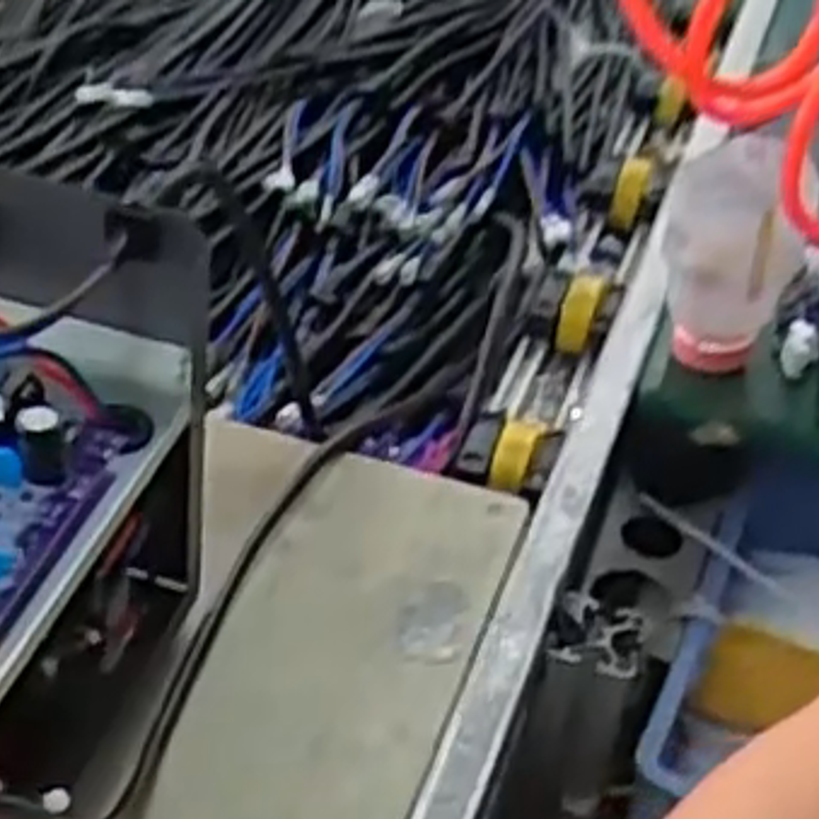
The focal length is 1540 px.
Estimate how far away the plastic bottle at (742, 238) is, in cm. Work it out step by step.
Edge pixels: (721, 141), (744, 366)
True size ≈ 11.1 cm
Size in pixels = √((744 - 721)² + (366 - 141)²) = 226 px
Distance from the camera = focal length × true size / size in pixels = 1540 × 11.1 / 226 = 75.6 cm
